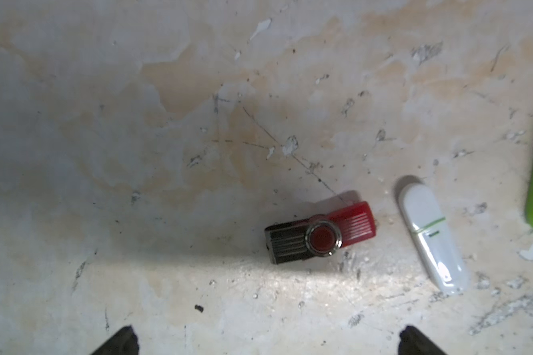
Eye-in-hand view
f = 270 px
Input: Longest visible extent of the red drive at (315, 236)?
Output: That's around 5.5 cm.
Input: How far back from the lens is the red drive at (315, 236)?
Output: Maybe 13.4 cm.
